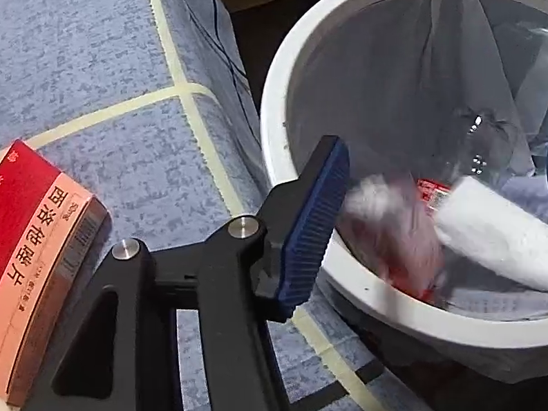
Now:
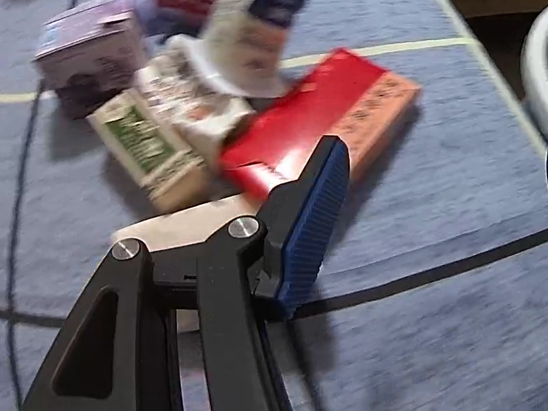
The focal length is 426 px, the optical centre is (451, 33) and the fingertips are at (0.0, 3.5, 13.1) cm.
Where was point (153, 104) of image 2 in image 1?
out of view
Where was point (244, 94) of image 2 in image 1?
out of view
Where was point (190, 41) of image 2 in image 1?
out of view
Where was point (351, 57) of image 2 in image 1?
[24, 154]
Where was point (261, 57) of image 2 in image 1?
out of view
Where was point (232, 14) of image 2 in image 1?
out of view
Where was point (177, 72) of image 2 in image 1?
out of view
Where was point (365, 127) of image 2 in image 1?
[29, 275]
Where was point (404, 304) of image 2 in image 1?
out of view
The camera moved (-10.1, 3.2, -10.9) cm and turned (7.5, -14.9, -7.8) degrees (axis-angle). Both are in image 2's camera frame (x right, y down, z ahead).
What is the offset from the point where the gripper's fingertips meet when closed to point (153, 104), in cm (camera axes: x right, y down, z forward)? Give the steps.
In image 1: out of view, so can't triangulate
Depth by eye ≈ 18.5 cm
Right of the camera ≈ -15.9 cm
Down from the camera ≈ 3.8 cm
From the fingertips = (right, down, depth) − fingertips = (-15.9, 3.8, 18.5) − (0.0, 3.5, 13.1) = (-15.9, 0.3, 5.4) cm
Between the fingers? no
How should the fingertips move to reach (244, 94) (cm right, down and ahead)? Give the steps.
In image 1: out of view, so can't triangulate
Depth by eye ≈ 20.1 cm
Right of the camera ≈ -10.7 cm
Down from the camera ≈ 3.2 cm
From the fingertips = (right, down, depth) − fingertips = (-10.7, 3.2, 20.1) − (0.0, 3.5, 13.1) = (-10.7, -0.3, 7.0) cm
Between the fingers? no
